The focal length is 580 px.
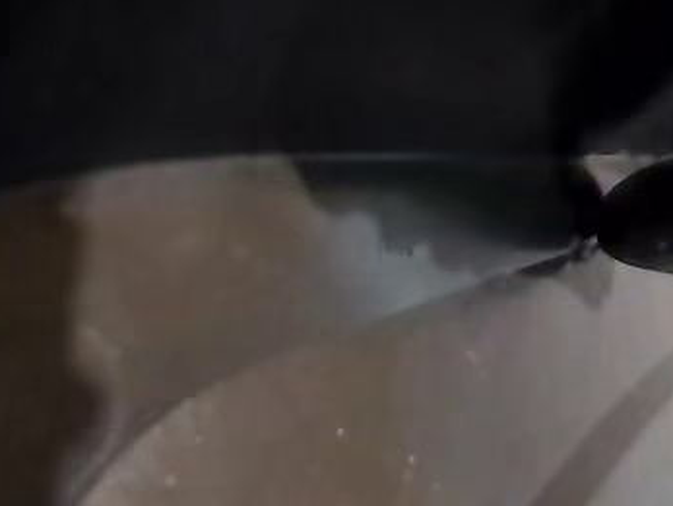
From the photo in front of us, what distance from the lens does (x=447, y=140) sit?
0.09 m

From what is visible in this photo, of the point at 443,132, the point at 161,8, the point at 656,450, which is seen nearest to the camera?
the point at 161,8

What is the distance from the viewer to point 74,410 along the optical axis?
0.221ft

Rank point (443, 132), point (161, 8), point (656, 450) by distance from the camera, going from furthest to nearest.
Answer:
point (656, 450) → point (443, 132) → point (161, 8)

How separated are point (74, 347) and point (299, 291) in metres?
0.03

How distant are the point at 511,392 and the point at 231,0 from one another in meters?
0.07

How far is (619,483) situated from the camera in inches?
3.94

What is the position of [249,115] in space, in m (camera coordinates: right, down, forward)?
(-0.010, -0.017, 0.074)

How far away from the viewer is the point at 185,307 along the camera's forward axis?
0.243 ft

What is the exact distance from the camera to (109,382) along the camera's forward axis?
0.227 ft

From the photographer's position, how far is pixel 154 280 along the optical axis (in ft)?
0.24

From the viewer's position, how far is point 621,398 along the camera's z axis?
10.5 centimetres

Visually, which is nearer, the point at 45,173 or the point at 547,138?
the point at 45,173

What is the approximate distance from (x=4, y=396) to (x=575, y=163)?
3.50 inches

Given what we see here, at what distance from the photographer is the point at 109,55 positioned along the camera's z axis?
0.07m

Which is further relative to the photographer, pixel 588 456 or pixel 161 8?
pixel 588 456

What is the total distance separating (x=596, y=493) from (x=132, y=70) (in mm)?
96

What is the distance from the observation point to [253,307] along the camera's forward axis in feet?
0.25

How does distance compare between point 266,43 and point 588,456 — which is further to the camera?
point 588,456

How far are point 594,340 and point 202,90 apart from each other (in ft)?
0.26

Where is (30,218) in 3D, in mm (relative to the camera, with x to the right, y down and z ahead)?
(-33, -4, 69)

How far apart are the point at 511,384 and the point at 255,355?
4.3cm

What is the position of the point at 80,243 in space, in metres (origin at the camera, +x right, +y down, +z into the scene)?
(-0.029, -0.001, 0.070)
